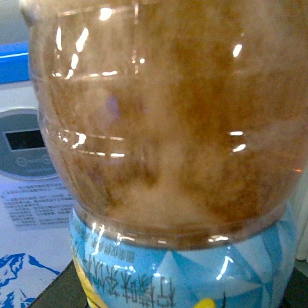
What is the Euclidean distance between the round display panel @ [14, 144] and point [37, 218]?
The estimated distance from point [37, 218] to the round display panel @ [14, 144] is 10.0 cm.
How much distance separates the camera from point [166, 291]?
Seen from the camera, point [166, 291] lies at a depth of 6.6 cm.
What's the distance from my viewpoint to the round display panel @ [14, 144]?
Looking through the camera, the round display panel @ [14, 144] is about 23.8 cm away.
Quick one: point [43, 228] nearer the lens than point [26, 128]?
nope
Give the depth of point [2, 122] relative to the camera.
The range from the camera to point [2, 122] is 22.6 cm.
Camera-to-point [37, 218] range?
The camera depth at point [37, 218] is 29.1 cm.
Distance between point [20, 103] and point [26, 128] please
A straight line from point [20, 103] to point [26, 128] would be 2.4 cm long.
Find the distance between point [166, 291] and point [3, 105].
From point [166, 291] to point [3, 105] it is 21.7 cm.
